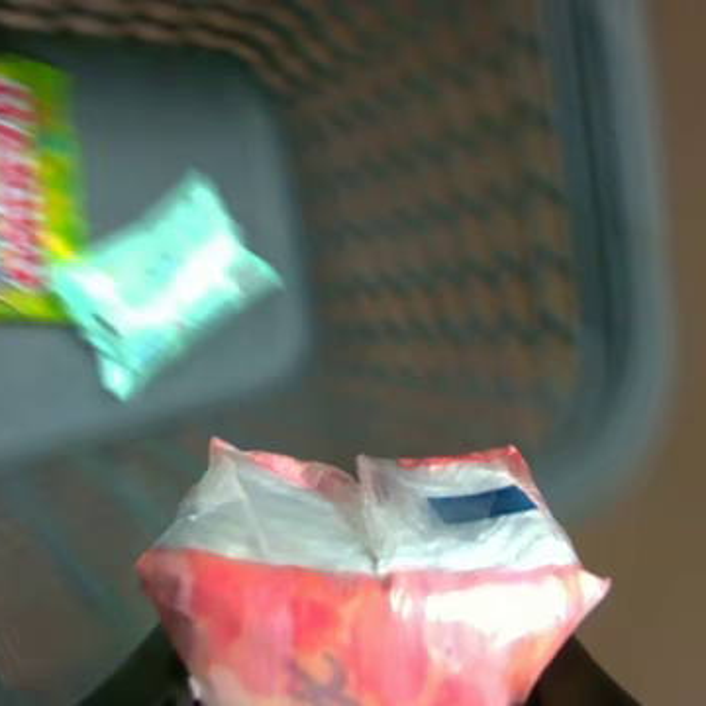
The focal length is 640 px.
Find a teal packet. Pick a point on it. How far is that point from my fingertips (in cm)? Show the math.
Where the fingertips would meet: pixel (360, 579), depth ~ 9.5 cm
Teal packet: pixel (165, 281), depth ~ 39.2 cm
Ahead = object depth - fingertip depth = 39.2 - 9.5 = 29.7 cm
Right of the fingertips ~ -12.3 cm
Down from the fingertips ~ -7.9 cm
Distance = sqrt(ahead**2 + right**2 + down**2) = sqrt(29.7**2 + (-12.3)**2 + (-7.9)**2) = 33.1 cm
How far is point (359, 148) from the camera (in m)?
0.395
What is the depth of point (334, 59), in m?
0.383
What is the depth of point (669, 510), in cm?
59.0
